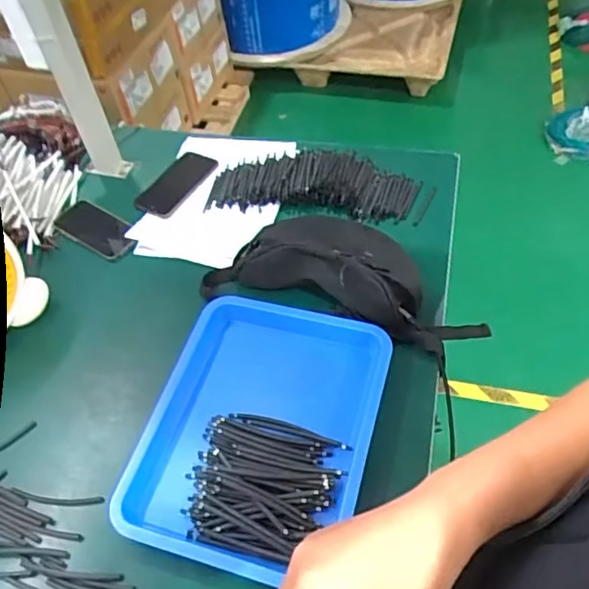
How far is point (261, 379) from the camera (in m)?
0.669
